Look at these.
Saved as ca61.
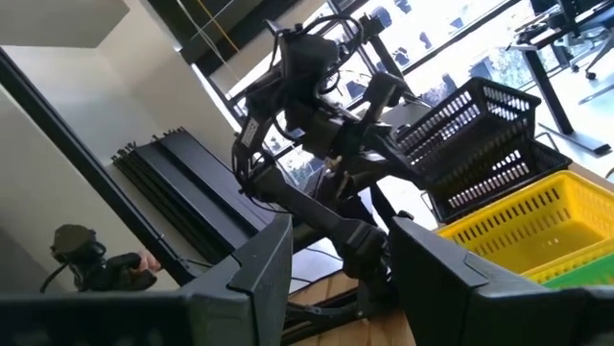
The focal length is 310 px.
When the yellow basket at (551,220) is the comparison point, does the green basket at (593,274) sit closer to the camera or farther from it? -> Closer.
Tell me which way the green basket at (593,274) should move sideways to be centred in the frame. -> Left.
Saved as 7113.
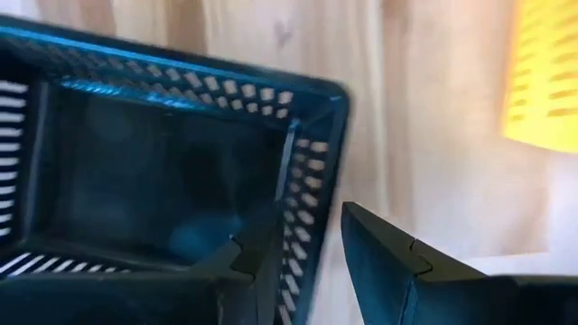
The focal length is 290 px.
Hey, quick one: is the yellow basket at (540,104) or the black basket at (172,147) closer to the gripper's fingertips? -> The black basket.
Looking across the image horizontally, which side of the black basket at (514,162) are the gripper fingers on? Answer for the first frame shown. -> Left.
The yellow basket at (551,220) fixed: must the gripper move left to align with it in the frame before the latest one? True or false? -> False.
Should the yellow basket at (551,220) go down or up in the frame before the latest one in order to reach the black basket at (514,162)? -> Up.
